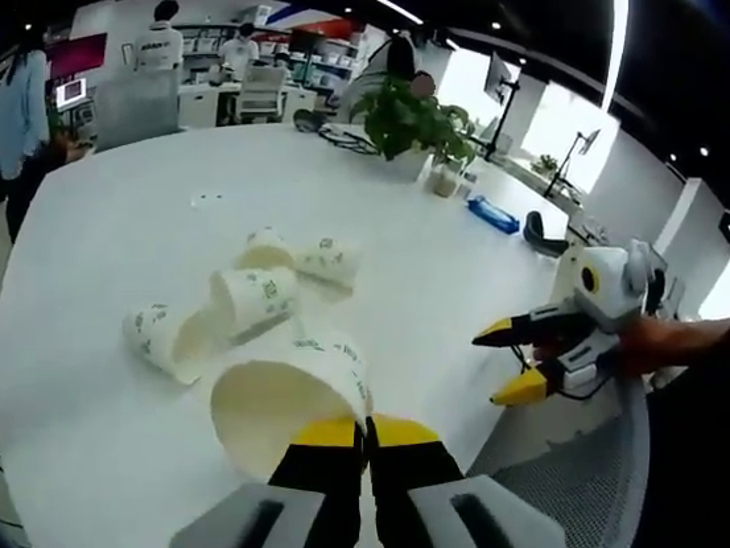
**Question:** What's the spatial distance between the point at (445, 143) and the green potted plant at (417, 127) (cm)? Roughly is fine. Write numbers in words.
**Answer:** eleven centimetres

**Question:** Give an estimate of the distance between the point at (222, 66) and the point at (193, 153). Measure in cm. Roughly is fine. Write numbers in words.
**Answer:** three hundred twenty-six centimetres

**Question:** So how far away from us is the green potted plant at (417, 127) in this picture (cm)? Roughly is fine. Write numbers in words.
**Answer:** sixty-nine centimetres

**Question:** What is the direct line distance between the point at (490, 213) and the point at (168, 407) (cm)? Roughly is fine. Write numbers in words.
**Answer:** eighty-seven centimetres

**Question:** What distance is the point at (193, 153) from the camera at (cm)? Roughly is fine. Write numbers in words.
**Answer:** sixty-four centimetres

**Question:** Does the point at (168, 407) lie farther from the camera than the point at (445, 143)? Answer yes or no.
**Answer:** no

